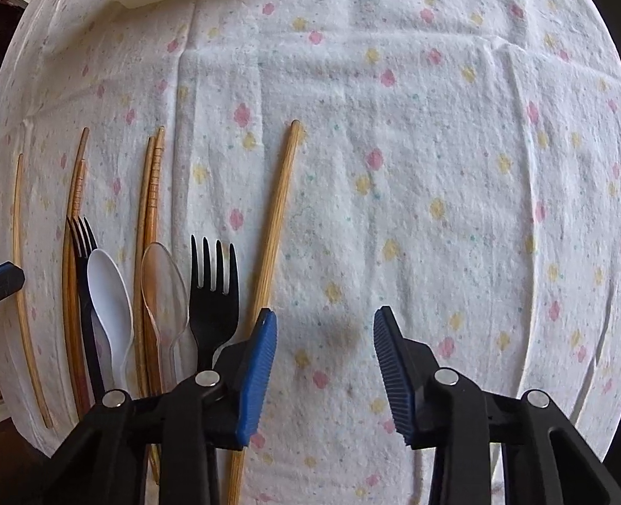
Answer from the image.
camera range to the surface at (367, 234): 137 mm.
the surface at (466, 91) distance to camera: 124 mm.
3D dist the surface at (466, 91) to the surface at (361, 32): 60 mm.
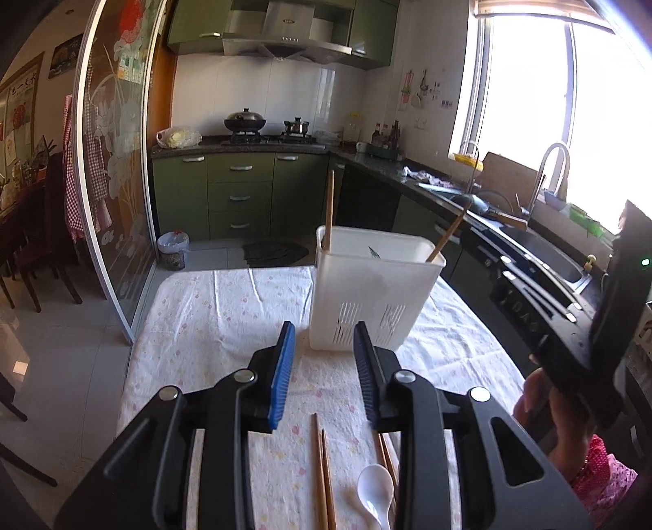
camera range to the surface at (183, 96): 1498 mm.
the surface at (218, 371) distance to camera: 277 mm.
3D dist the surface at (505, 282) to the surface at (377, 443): 224 mm.
